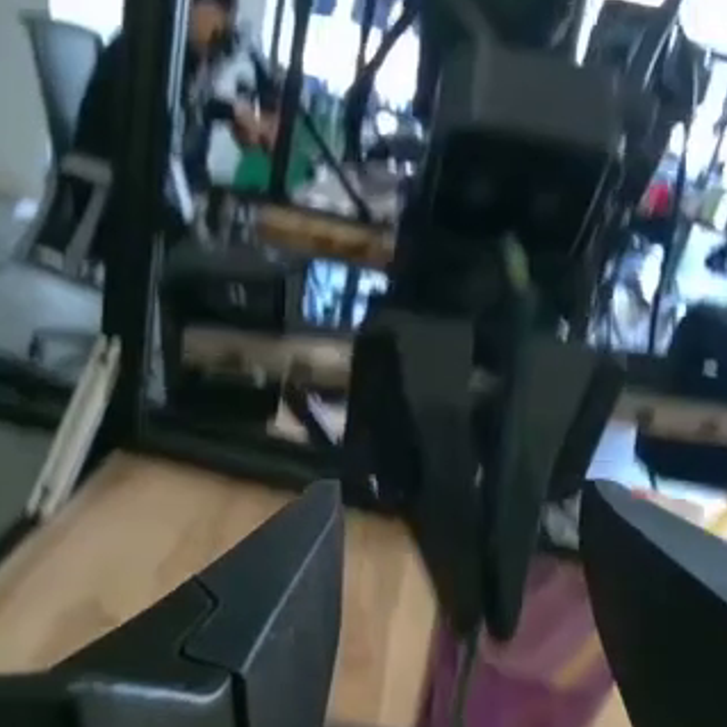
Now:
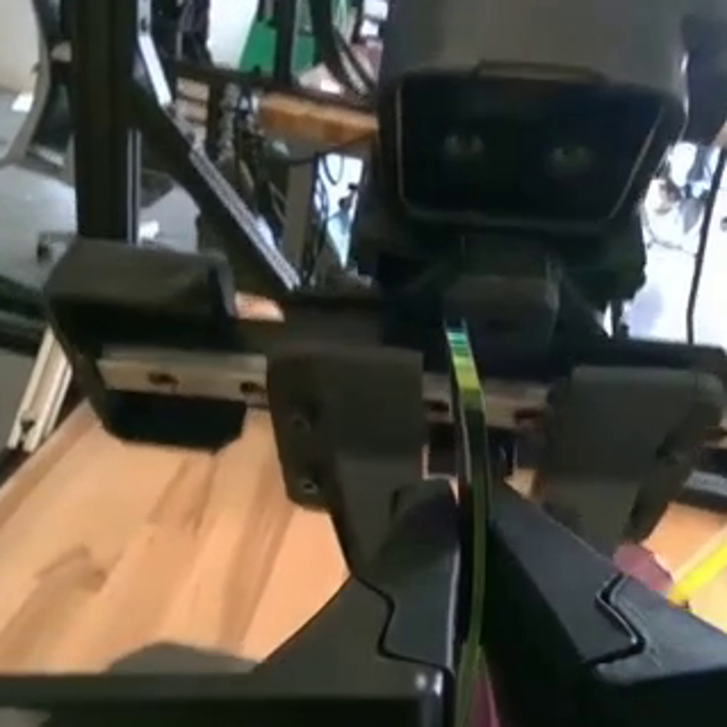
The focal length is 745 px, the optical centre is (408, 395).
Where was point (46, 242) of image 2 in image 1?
[40, 339]
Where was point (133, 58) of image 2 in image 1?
[166, 176]
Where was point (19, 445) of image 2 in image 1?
[37, 510]
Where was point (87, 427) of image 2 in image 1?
[99, 496]
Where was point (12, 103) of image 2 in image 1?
[14, 208]
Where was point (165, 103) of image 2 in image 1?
[190, 214]
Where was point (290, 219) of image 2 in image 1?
hidden
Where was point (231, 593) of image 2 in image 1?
hidden
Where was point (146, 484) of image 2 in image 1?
[153, 547]
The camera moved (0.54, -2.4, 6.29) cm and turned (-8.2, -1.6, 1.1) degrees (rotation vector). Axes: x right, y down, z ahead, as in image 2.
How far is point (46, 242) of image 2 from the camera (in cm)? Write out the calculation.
In image 1: (40, 339)
Lens distortion: small
Without the rotation = (40, 339) rotated by (8.2, 1.6, -1.1) degrees = (56, 238)
Parallax in x = 56 − 46 = 10 px
Pixels from centre = 56 − 408 = -352 px
Depth = (focal length × move right − pixels from centre × move ahead) ÷ parallax = (745 × 0.54 − (-352) × 6.29) ÷ 10 = (402.3 − (-2214.08)) ÷ 10 = 2616.38 ÷ 10 = 261.6 cm
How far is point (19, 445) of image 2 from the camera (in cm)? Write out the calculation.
In image 1: (37, 510)
Lens distortion: small
Without the rotation = (37, 510) rotated by (8.2, 1.6, -1.1) degrees = (68, 408)
Parallax in x = 68 − 19 = 49 px
Pixels from centre = 68 − 408 = -340 px
Depth = (focal length × move right − pixels from centre × move ahead) ÷ parallax = (745 × 0.54 − (-340) × 6.29) ÷ 49 = (402.3 − (-2138.6)) ÷ 49 = 2540.9 ÷ 49 = 51.9 cm
